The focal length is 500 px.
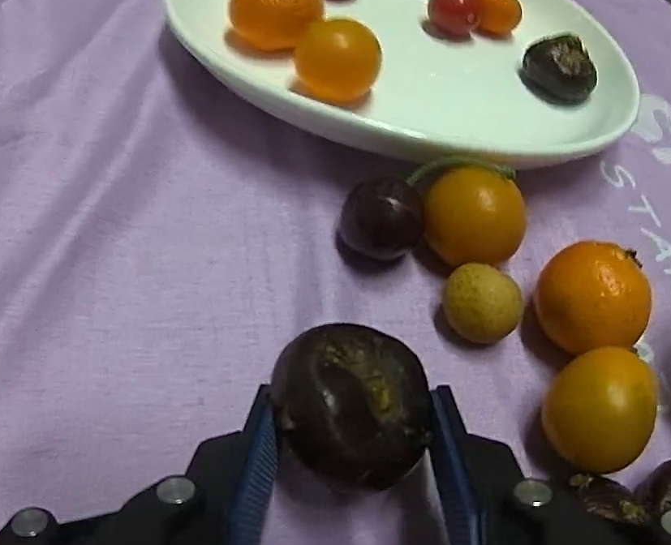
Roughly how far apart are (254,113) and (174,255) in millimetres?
80

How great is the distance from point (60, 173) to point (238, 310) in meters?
0.09

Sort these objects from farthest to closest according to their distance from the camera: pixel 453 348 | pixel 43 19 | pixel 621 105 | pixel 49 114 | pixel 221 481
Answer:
pixel 43 19 → pixel 621 105 → pixel 49 114 → pixel 453 348 → pixel 221 481

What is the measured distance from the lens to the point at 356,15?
26.0cm

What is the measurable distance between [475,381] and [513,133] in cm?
12.5

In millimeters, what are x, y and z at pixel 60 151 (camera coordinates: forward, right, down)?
(174, -110, -48)

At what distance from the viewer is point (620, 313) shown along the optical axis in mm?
138

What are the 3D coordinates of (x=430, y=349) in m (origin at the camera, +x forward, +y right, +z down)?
(0.153, 0.030, 0.024)

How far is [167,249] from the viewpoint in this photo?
0.16m

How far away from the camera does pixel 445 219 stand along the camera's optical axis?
15.5cm

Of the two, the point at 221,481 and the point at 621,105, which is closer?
the point at 221,481

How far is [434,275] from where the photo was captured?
0.17 metres

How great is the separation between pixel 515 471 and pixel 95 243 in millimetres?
139

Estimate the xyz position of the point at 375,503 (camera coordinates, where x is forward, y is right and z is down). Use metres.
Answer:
(0.122, 0.010, 0.061)

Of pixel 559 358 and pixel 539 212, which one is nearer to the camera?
pixel 559 358

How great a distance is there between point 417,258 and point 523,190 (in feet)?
0.22

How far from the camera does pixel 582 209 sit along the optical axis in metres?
0.20

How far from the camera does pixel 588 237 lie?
0.19 m

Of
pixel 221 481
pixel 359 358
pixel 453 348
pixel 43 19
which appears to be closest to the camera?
pixel 221 481

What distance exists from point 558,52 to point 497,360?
6.79 inches

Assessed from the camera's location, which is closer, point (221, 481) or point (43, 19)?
point (221, 481)

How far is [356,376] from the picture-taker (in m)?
0.11

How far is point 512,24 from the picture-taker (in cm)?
26.0
